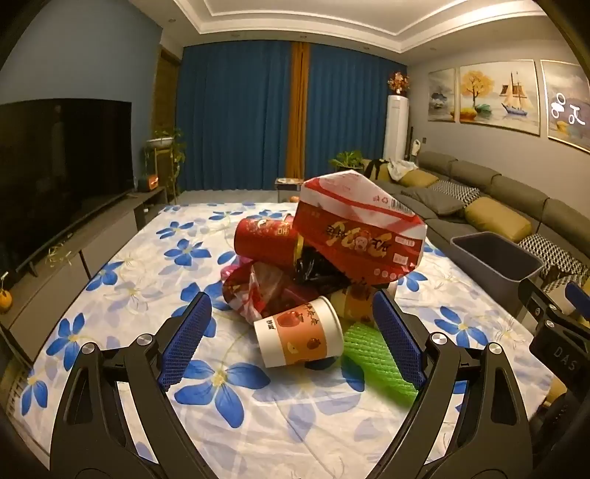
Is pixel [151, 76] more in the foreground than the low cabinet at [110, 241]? nope
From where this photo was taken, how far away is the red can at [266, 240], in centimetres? 26.9
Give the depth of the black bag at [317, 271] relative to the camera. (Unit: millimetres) 286
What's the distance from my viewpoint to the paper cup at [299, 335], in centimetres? 19.8
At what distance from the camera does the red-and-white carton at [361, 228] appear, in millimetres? 240
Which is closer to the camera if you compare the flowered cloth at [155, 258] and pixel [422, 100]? flowered cloth at [155, 258]
